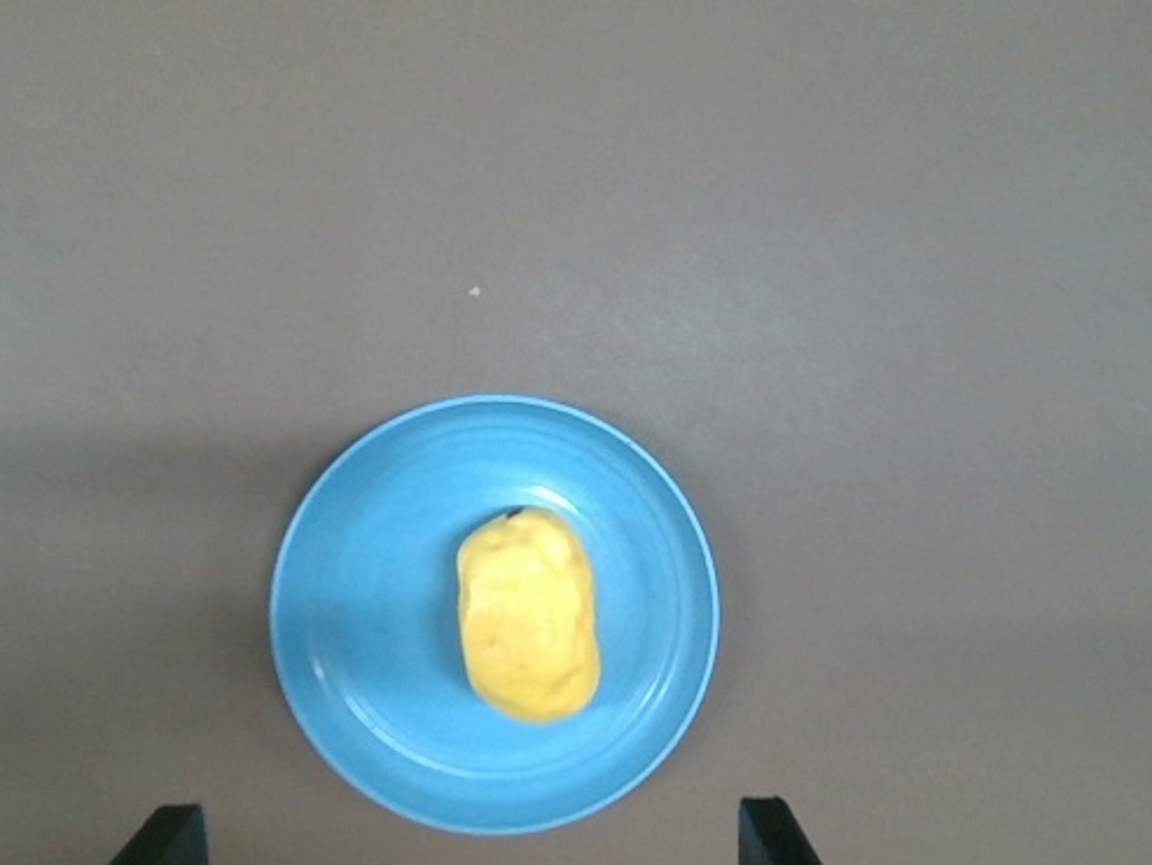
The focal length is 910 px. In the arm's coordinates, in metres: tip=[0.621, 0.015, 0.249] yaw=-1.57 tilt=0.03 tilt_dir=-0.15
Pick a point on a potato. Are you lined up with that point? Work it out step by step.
Potato: pixel (529, 613)
Where the gripper would land: (499, 594)
Offset right in the image ≈ 0.012 m
Offset up in the image ≈ -0.007 m
Image right, in the arm's axes = (cos(yaw), sin(yaw)) = (cos(-1.57), sin(-1.57)) = (0.001, -1.000)
Image up, in the arm's axes = (-sin(yaw), cos(yaw)) = (1.000, 0.001)
Move = offset right · image right + offset up · image up = 0.012 · (0.001, -1.000) + (-0.007) · (1.000, 0.001) = (-0.007, -0.012) m
Target = tip + move = (0.621, 0.015) + (-0.007, -0.012) = (0.614, 0.003) m
Distance to move = √((-0.007)² + (-0.012)²) = 0.014 m
Lined up (within 0.02 m)? 0.014 < 0.02, so yes
